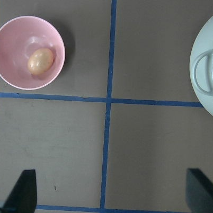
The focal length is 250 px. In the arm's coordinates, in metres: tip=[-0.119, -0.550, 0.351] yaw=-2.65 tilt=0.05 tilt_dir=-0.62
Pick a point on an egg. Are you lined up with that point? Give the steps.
Egg: at (40, 61)
Where the gripper would land: (100, 103)
Error right in the picture ≈ -0.113 m
Error up in the picture ≈ 0.089 m
Picture right, in the arm's axes = (cos(yaw), sin(yaw)) = (cos(-2.65), sin(-2.65)) = (-0.882, -0.472)
Picture up, in the arm's axes = (-sin(yaw), cos(yaw)) = (0.472, -0.882)
Move = error right · picture right + error up · picture up = -0.113 · (-0.882, -0.472) + 0.089 · (0.472, -0.882) = (0.142, -0.025) m
Goal = tip + move = (-0.119, -0.550) + (0.142, -0.025) = (0.023, -0.575) m
Length of the move = √(0.142² + (-0.025)²) = 0.144 m
Lined up (within 0.02 m)? 0.144 ≥ 0.02, so no
